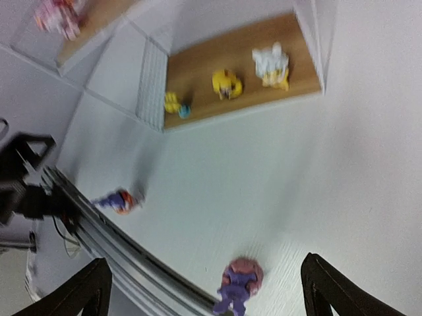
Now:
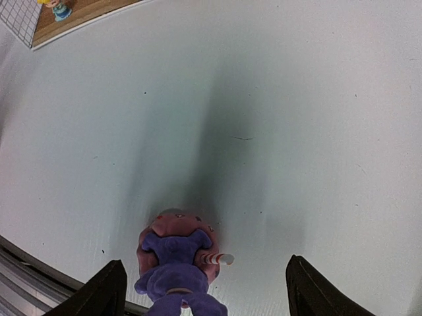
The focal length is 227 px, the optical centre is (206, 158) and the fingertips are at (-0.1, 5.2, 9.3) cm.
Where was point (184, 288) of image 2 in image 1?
[235, 296]
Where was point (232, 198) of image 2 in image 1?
[275, 259]
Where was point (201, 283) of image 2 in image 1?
[242, 296]
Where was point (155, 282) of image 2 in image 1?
[225, 291]
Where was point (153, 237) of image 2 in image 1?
[231, 271]
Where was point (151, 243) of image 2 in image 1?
[230, 274]
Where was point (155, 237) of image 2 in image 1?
[232, 272]
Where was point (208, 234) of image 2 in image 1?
[256, 275]
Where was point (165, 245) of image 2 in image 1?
[235, 277]
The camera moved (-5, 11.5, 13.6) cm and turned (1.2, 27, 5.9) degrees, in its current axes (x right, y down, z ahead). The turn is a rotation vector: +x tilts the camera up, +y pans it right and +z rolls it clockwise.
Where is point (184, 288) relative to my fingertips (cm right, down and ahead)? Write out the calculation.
Same point in image 1: (235, 296)
Lens distortion: too large to triangulate
Depth: about 10.1 cm
Right of the camera: about -1.1 cm
Down from the camera: about 6.5 cm
Offset = (right, down, depth) - fingertips = (-1.1, 6.5, 10.1) - (-0.1, 5.2, 9.3) = (-1.0, 1.3, 0.8) cm
Between the fingers? maybe
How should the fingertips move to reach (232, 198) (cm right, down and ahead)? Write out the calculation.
Same point in image 1: (275, 259)
Lens distortion: too large to triangulate
Depth: about 16.4 cm
Right of the camera = (x - centre x) * depth / focal length = (232 - 206) * 16.4 / 227 = 1.9 cm
Down from the camera = (y - centre y) * depth / focal length = (198 - 158) * 16.4 / 227 = 2.9 cm
Offset = (right, down, depth) - fingertips = (1.9, 2.9, 16.4) - (-0.1, 5.2, 9.3) = (2.0, -2.3, 7.1) cm
Between the fingers? no
